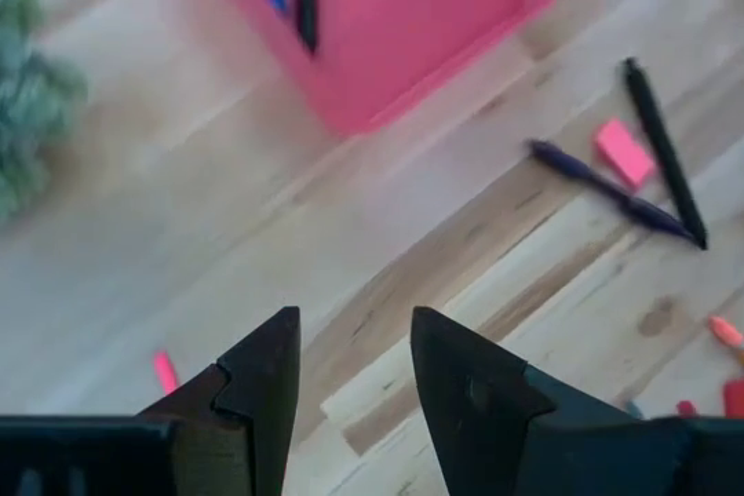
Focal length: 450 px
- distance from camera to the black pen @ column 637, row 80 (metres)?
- 0.305 m
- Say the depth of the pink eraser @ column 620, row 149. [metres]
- 0.303 m
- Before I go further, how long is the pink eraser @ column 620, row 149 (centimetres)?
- 4.7 cm
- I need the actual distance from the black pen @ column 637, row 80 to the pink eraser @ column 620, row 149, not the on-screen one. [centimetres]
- 5.0 cm
